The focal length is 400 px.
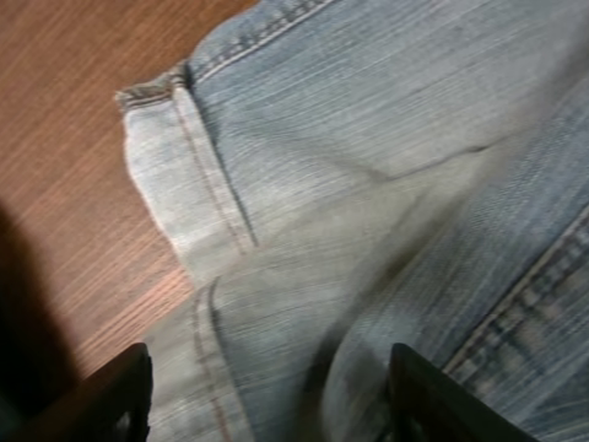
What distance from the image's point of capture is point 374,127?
145mm

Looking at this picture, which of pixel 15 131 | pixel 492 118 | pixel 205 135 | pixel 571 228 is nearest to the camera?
pixel 571 228

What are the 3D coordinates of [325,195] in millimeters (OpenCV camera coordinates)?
(11, -9, 149)

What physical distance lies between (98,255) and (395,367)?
0.461 feet

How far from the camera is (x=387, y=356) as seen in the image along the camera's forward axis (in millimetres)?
119

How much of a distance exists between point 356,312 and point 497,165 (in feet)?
0.22

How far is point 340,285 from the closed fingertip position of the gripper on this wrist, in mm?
47

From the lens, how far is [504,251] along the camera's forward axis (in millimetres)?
117

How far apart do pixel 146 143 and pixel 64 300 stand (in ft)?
0.28

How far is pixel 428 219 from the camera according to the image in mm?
135

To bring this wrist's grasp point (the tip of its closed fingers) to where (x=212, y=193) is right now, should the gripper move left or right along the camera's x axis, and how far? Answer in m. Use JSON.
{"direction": "left", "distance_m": 0.027}

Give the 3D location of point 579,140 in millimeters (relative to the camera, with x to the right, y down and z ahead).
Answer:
(80, -22, 115)

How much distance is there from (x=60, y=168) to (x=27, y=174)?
20 millimetres

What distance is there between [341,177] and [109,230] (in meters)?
0.10

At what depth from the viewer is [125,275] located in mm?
172

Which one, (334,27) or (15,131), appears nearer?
(334,27)

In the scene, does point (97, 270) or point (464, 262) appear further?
point (97, 270)

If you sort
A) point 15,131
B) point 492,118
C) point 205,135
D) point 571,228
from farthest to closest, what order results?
point 15,131 > point 205,135 > point 492,118 > point 571,228

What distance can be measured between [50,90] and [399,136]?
6.10 inches

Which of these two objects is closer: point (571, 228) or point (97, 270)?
point (571, 228)

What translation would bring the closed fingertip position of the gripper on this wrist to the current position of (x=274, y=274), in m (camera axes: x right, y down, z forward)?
(-0.001, -0.016, 0.041)

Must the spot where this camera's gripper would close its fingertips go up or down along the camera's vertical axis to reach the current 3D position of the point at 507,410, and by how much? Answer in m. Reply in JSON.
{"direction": "down", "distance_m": 0.022}

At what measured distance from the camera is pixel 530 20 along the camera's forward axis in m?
0.13

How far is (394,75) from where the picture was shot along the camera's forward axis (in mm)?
142

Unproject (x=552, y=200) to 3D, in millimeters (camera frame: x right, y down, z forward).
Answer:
(73, -6, 115)

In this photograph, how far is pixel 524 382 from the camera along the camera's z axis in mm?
117

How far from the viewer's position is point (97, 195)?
17.3 cm
